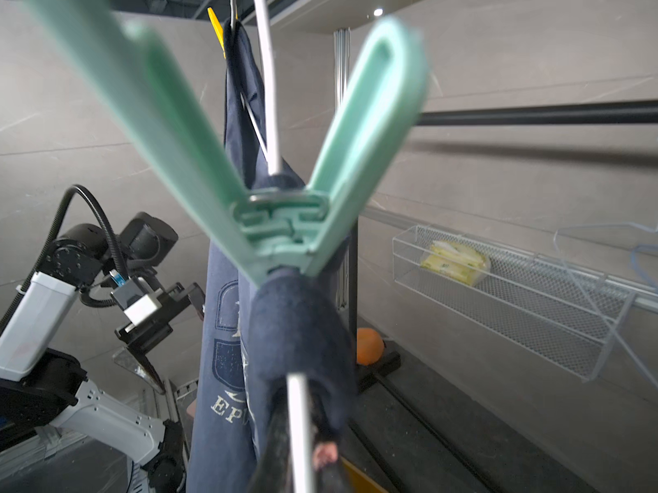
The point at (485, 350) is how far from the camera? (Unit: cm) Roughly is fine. roughly 77 cm
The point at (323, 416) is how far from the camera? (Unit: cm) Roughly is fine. roughly 7 cm
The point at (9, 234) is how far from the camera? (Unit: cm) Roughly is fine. roughly 53 cm
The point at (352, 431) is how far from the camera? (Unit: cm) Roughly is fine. roughly 72 cm
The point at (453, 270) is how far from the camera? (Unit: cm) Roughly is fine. roughly 65 cm
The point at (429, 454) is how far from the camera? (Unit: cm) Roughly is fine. roughly 67 cm
